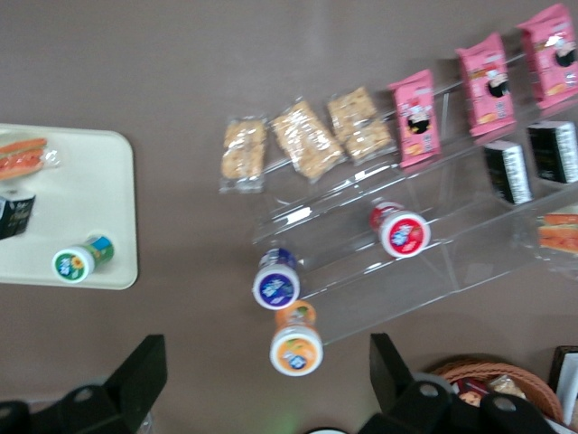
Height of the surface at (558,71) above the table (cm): 6.7
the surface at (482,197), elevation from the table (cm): 0.0
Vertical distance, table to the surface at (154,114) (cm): 0.0
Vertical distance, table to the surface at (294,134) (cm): 3.1
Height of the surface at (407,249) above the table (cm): 16.8
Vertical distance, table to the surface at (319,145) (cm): 4.2
